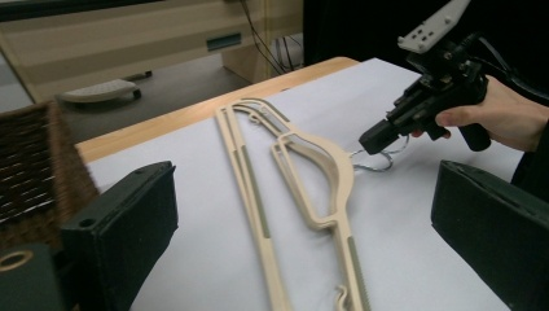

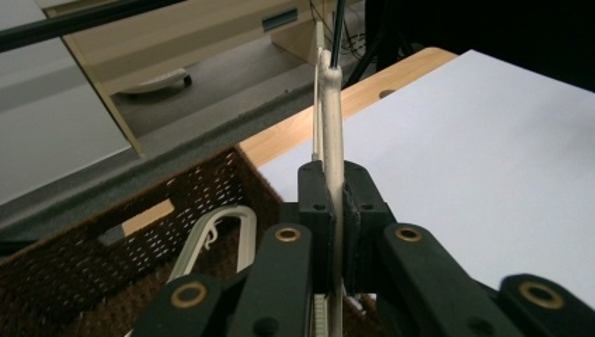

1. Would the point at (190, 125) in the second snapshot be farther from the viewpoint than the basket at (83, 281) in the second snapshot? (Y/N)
Y.
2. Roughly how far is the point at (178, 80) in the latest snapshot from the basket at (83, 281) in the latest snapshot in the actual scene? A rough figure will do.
About 65 inches.
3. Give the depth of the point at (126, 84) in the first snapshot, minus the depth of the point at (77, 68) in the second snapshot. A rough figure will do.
24 inches.
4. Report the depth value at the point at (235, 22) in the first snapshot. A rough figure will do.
About 59 inches.
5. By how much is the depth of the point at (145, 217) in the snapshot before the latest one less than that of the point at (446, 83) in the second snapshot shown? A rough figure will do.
21 inches.
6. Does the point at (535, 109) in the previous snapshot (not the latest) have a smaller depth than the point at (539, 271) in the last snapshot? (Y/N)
Y.
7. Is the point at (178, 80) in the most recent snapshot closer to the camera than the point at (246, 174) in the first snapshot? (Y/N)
N.
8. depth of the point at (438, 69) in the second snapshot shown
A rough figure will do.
About 26 inches.
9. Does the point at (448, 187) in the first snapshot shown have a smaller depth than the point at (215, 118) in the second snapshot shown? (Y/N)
Y.
